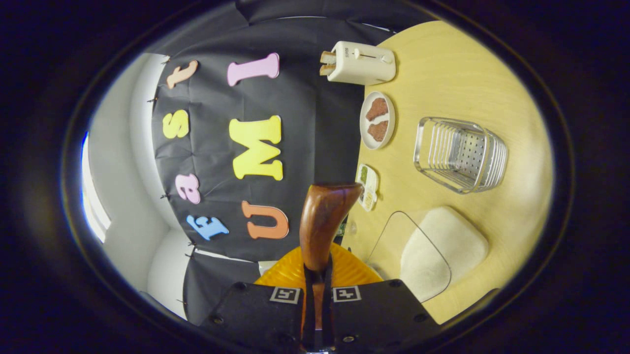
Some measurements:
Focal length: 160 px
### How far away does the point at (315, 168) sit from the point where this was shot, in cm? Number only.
77.6

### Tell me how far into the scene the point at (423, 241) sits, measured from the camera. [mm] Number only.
261

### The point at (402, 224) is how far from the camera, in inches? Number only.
14.6

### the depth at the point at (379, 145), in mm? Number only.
460

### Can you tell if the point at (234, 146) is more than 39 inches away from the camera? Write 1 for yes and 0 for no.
0

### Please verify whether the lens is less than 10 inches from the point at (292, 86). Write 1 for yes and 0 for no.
0

